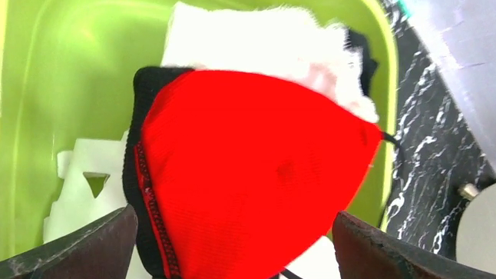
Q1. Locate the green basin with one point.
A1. x=32, y=103

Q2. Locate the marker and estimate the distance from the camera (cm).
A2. I can't answer that: there isn't a marker in the photo.

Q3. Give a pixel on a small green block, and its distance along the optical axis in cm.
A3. I'd need a view that shows the small green block, and this one doesn't.

